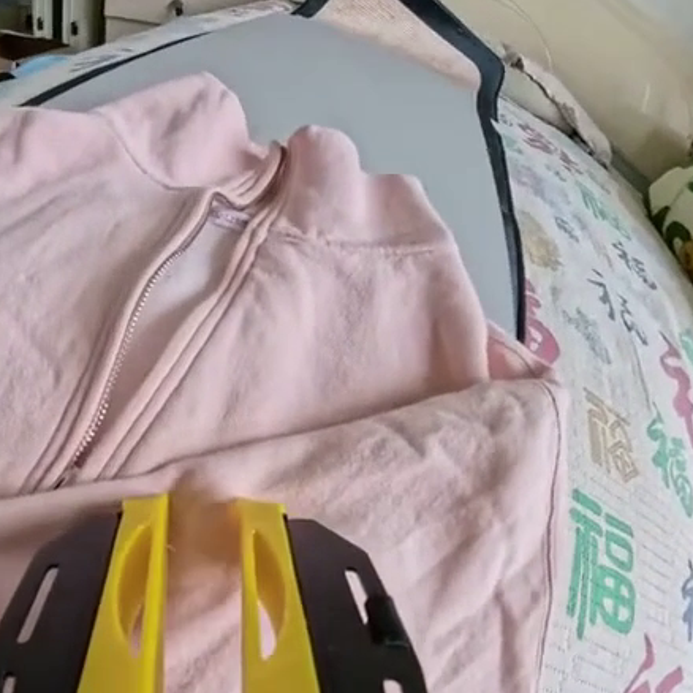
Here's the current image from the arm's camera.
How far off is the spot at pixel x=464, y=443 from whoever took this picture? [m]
Approximately 0.243m
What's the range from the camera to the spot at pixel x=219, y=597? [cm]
Approximately 13.5cm
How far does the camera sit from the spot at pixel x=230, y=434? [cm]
Approximately 18.7cm
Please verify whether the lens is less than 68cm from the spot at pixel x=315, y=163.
Yes
